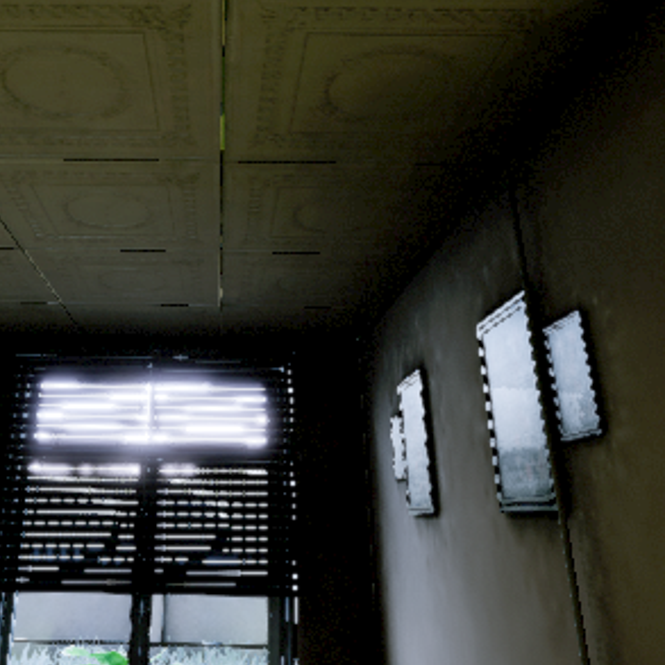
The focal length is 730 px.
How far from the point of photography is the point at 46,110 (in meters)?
2.17

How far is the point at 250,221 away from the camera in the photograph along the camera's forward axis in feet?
10.5

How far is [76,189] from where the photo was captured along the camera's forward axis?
277 cm

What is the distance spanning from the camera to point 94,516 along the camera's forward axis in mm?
4944

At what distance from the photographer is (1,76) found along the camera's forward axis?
6.46ft

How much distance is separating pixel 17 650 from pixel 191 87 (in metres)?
10.5

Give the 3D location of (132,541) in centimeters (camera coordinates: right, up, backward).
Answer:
(-136, -134, -494)

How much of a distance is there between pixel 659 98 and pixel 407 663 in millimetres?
3540

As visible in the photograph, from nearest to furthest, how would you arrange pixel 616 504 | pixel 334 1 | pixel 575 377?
pixel 334 1
pixel 616 504
pixel 575 377

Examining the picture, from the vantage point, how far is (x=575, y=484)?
94.0 inches

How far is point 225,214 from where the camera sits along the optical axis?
10.2 feet

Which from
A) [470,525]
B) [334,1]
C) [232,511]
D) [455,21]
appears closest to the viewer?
[334,1]

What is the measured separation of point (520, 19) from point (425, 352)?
2190 mm

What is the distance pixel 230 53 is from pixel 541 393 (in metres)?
1.42

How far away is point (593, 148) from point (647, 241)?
1.21 ft

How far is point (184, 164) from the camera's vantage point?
261 centimetres

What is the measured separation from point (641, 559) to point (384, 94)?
1.41 m

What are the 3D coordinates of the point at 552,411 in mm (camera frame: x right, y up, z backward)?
(662, -219, -2506)

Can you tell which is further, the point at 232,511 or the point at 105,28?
the point at 232,511

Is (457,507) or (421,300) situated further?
(421,300)

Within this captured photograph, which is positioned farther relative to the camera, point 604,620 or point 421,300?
point 421,300

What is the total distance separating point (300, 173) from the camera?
2745mm

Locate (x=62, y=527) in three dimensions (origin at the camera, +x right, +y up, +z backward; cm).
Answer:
(-183, -127, -489)
